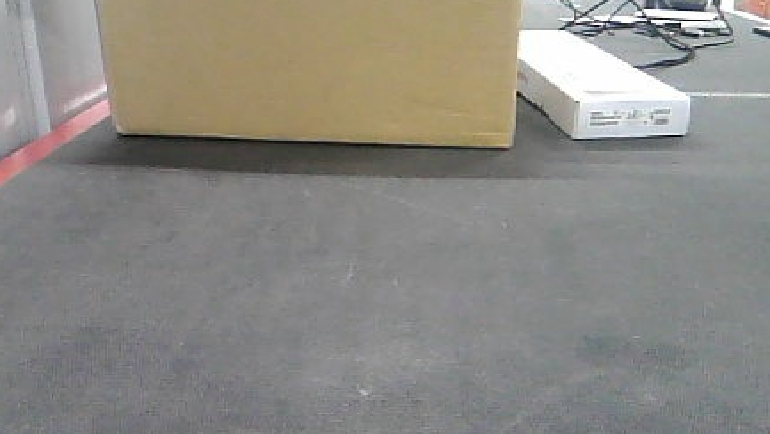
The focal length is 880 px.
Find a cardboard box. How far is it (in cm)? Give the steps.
Position in the image: (308, 29)
Edge pixels: (96, 13), (519, 27)
Span in pixels = sqrt((519 - 96)**2 + (27 - 13)**2) = 423 px
Real span ~ 45.3 cm
Depth = focal length * real span / span in pixels = 880 * 45.3 / 423 = 94.2 cm
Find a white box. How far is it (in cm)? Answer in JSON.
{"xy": [600, 91], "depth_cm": 106.6}
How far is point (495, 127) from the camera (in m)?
0.98
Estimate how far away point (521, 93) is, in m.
1.26
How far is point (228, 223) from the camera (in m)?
0.75
